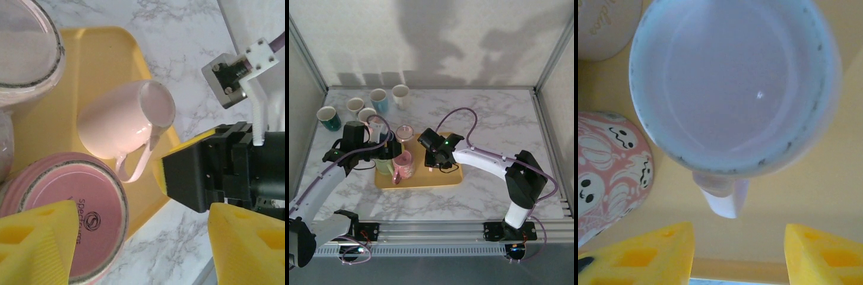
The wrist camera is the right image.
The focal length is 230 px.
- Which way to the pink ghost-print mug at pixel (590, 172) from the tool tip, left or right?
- Left, as far as I can tell.
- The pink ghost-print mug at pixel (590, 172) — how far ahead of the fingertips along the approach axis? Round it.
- Around 3 cm to go.
